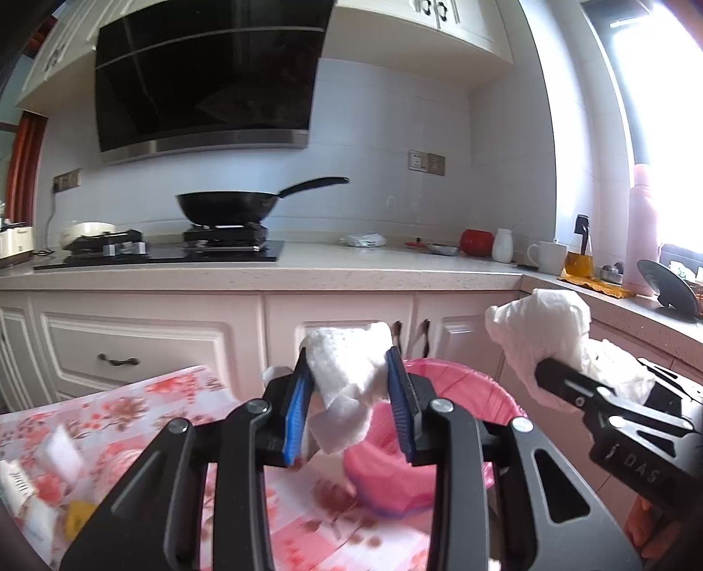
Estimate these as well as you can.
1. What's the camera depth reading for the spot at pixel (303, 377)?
The camera depth at the spot at pixel (303, 377) is 3.8 inches.
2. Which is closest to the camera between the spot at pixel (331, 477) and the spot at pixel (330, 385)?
In this photo, of the spot at pixel (331, 477) and the spot at pixel (330, 385), the one closer to the camera is the spot at pixel (330, 385).
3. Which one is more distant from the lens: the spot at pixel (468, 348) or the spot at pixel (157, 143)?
Between the spot at pixel (468, 348) and the spot at pixel (157, 143), the greater distance from the camera belongs to the spot at pixel (157, 143).
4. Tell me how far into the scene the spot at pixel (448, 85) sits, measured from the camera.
The z-distance from the camera to the spot at pixel (448, 85) is 37.7 inches.
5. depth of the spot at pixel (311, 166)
The range from the camera to the spot at pixel (311, 166) is 37.4 inches.
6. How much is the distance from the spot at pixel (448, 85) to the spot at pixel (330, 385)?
A straight line from the spot at pixel (448, 85) to the spot at pixel (330, 385) would be 55.1 inches long.
